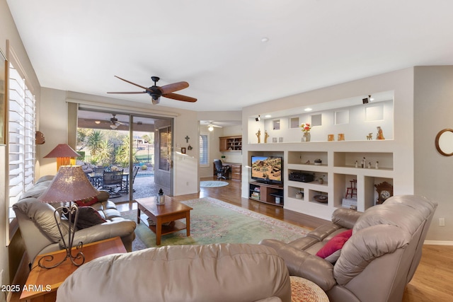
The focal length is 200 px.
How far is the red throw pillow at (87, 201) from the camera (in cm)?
316.8
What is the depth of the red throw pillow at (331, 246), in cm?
156.2
